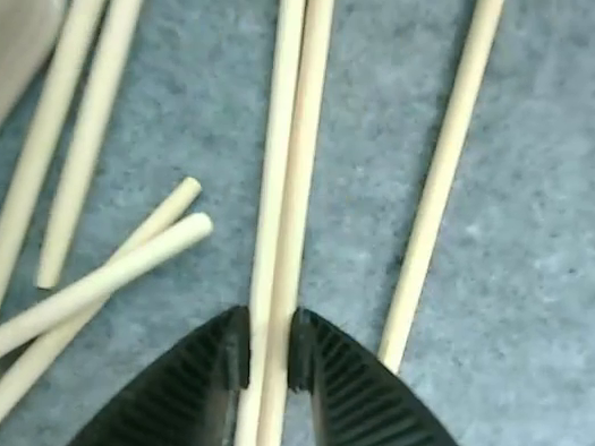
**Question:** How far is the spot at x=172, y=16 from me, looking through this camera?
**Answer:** 120 mm

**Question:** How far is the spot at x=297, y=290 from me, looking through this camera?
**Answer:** 126 mm

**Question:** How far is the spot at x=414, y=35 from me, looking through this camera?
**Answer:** 125 mm

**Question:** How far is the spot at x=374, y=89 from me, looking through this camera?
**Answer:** 125 mm

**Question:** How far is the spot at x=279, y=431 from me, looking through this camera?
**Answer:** 127 mm

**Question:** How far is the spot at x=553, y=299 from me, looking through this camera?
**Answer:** 132 mm

